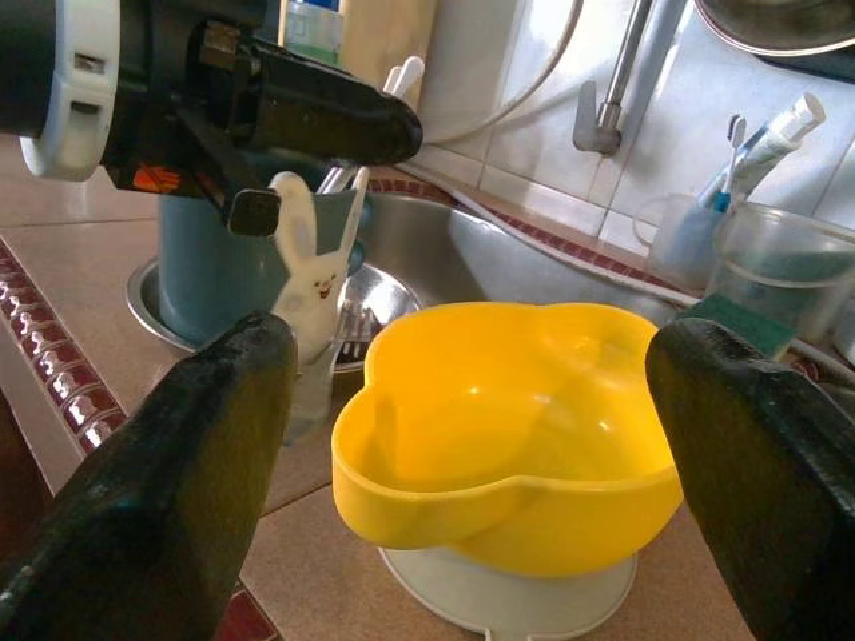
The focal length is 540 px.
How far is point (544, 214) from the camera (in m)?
0.695
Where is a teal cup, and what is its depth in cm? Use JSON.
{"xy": [229, 261], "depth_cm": 21.5}
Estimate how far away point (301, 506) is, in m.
0.194
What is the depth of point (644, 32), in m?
0.571
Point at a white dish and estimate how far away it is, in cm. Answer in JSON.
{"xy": [506, 598], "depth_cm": 16.1}
